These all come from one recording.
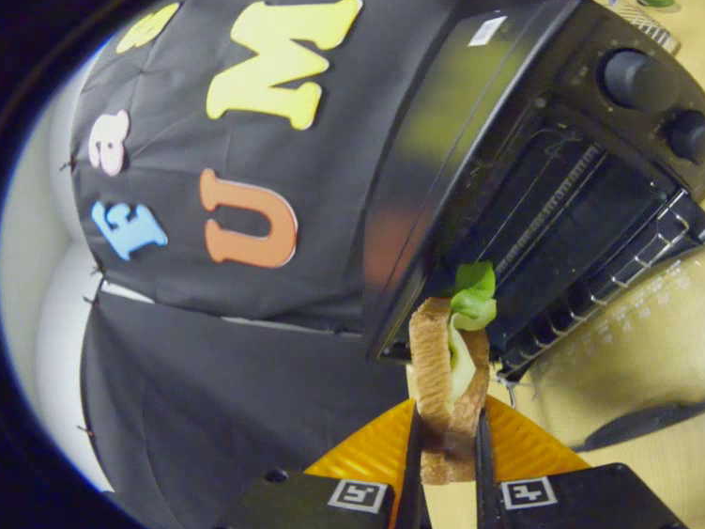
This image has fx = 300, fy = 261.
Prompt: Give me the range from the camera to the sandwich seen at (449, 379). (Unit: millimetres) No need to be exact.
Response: 111 mm

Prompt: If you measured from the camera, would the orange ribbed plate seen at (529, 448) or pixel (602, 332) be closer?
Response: the orange ribbed plate seen at (529, 448)

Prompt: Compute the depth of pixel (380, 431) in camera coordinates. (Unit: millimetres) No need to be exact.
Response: 102 mm

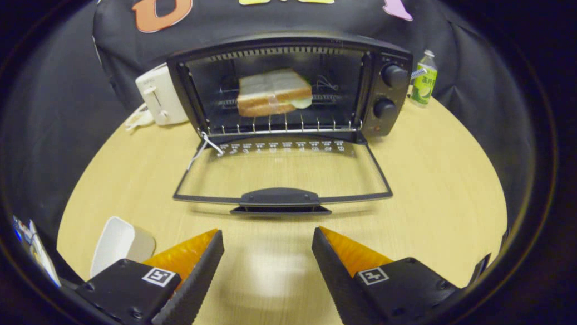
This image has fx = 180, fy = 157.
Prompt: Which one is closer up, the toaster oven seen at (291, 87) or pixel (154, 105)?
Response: the toaster oven seen at (291, 87)

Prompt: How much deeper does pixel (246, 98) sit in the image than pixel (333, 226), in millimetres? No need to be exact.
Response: 39 mm

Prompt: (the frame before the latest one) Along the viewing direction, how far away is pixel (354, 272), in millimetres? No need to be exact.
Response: 827 mm

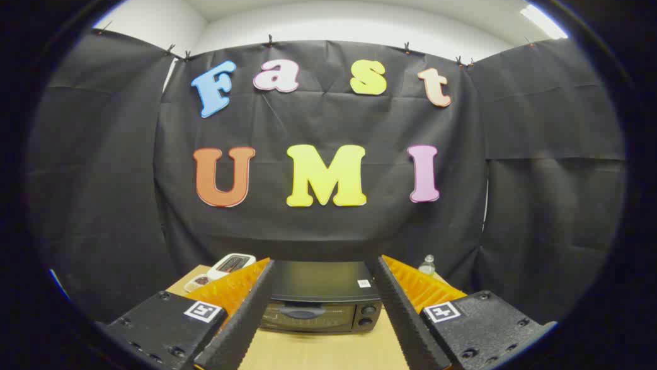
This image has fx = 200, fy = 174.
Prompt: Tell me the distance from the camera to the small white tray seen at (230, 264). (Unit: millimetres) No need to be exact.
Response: 604 mm

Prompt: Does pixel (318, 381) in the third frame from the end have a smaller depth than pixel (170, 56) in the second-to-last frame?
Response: no

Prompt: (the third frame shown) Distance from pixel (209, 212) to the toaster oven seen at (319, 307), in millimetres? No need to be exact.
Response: 720 mm

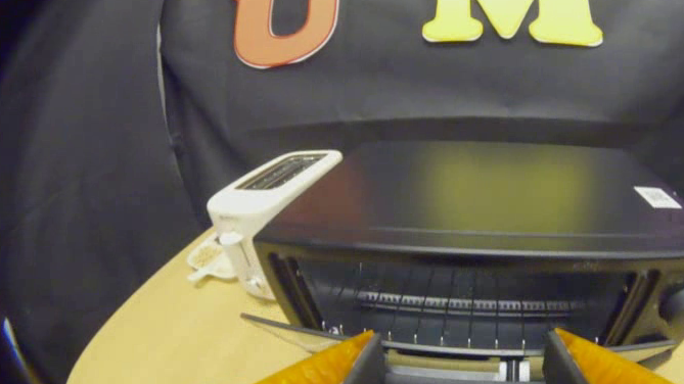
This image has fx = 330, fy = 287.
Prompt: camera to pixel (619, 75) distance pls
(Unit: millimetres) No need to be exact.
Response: 430 mm

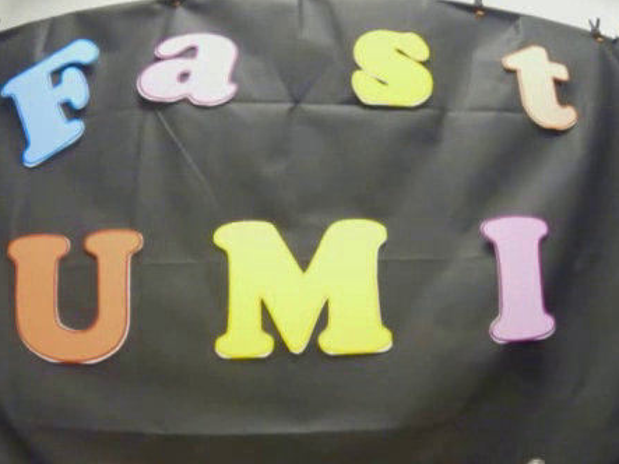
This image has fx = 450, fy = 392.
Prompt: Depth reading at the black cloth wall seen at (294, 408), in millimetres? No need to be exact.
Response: 825 mm

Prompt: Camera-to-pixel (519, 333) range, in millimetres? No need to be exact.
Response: 889 mm

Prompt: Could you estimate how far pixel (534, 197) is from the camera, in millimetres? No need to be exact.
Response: 985 mm

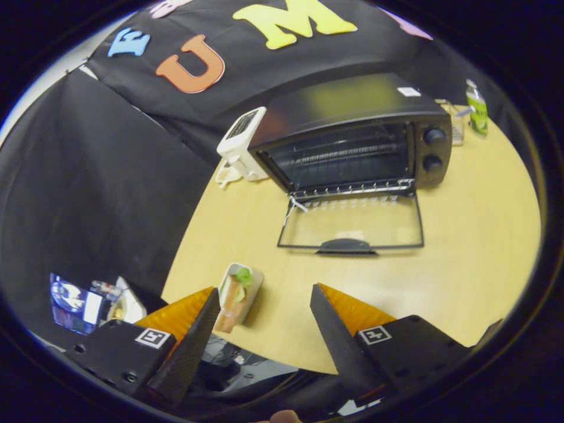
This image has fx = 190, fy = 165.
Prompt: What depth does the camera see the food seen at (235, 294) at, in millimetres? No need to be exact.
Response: 282 mm

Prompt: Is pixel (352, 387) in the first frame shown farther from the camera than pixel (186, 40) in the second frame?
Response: yes

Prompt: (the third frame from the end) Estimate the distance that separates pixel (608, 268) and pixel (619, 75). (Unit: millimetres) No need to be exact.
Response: 577 mm

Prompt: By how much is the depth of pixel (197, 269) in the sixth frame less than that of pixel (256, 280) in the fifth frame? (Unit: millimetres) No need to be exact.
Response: 430 mm

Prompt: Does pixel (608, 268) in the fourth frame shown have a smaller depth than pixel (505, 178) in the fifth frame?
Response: yes

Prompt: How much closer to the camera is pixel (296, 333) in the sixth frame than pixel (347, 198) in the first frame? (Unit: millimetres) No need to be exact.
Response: 428 mm

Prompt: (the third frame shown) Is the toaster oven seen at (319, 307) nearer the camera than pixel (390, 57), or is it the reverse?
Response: the toaster oven seen at (319, 307)

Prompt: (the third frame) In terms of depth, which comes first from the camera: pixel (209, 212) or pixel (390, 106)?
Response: pixel (209, 212)

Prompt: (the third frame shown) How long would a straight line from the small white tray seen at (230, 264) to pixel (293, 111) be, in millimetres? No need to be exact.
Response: 810 mm

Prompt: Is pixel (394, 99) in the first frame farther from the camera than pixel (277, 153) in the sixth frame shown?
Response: yes

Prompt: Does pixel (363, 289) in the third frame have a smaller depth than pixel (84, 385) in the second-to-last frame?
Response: yes

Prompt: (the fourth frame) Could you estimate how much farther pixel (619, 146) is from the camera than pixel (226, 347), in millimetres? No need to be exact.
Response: 123 mm

